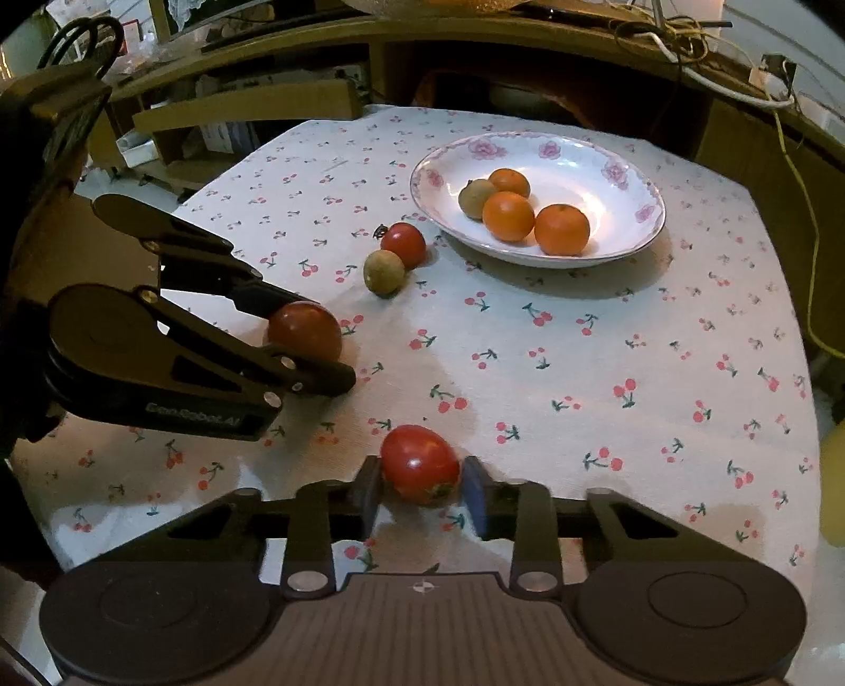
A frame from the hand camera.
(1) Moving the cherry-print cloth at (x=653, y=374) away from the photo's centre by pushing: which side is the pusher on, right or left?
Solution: left
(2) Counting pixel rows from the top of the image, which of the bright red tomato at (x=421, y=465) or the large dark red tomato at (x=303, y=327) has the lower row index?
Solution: the large dark red tomato
